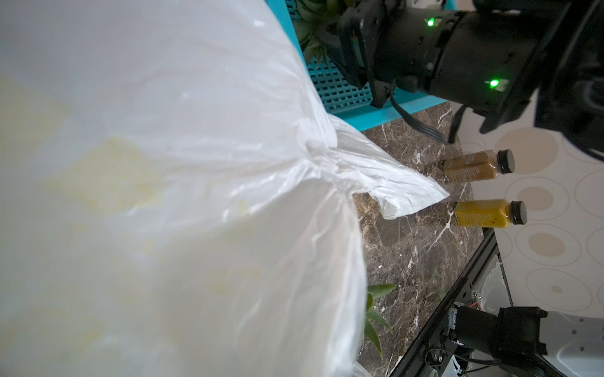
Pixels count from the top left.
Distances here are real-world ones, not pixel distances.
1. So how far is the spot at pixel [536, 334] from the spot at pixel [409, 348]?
0.177 m
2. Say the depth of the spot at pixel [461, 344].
0.403 m
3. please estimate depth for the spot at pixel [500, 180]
0.553 m
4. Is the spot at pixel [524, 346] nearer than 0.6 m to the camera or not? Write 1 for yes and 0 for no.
1
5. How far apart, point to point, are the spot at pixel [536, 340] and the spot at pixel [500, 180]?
0.382 m
